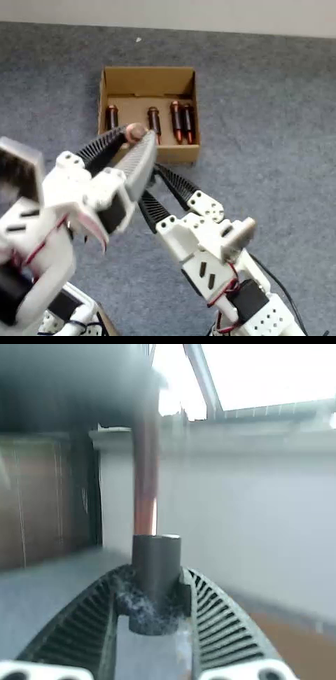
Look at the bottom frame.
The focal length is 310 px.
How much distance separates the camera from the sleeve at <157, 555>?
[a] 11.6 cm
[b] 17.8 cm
[a]
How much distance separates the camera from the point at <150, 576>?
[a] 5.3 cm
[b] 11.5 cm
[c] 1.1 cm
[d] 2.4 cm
[b]
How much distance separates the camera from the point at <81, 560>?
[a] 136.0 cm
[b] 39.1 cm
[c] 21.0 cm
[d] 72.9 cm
[d]
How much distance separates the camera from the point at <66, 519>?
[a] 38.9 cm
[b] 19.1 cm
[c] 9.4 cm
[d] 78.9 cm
[d]
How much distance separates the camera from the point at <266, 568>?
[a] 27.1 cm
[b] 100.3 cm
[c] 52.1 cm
[c]
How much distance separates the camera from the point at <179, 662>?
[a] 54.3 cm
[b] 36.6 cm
[b]
